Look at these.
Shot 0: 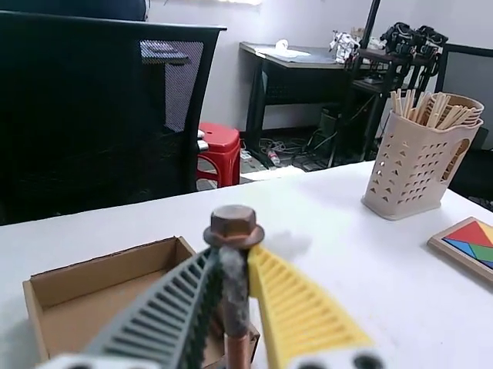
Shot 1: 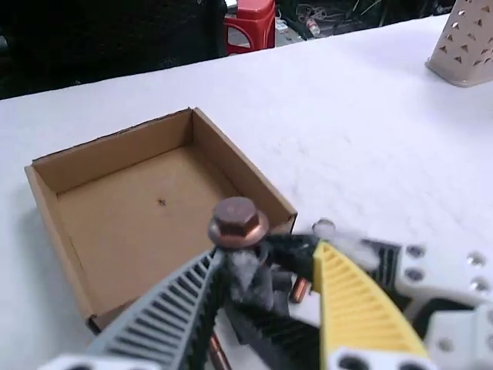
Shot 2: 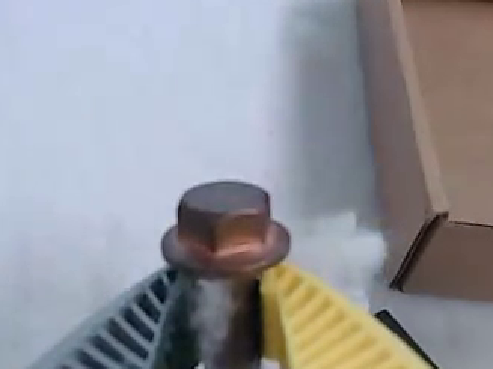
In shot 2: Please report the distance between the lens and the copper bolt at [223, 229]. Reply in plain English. I'd estimate 0.112 m.
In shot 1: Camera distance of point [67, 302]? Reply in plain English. Its depth is about 0.256 m.
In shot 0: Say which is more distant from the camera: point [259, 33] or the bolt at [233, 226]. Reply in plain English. Farther: point [259, 33]
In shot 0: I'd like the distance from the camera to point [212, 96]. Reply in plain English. About 2.157 m from the camera.
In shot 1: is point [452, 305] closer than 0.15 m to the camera yes
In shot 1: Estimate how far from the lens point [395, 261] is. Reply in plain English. It's 0.131 m away.
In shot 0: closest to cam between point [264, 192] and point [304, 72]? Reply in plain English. Point [264, 192] is closer to the camera.
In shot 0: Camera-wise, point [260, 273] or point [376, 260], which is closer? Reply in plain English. That's point [260, 273].
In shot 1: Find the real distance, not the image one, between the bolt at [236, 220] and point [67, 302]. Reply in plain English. roughly 0.203 m
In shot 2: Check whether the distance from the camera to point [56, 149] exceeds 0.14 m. yes
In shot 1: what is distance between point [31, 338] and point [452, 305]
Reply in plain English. 0.257 m
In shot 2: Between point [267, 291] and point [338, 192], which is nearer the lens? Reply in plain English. Looks like point [267, 291].
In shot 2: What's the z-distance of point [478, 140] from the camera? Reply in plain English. About 0.262 m from the camera.
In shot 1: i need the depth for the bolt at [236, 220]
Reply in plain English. 0.118 m from the camera.
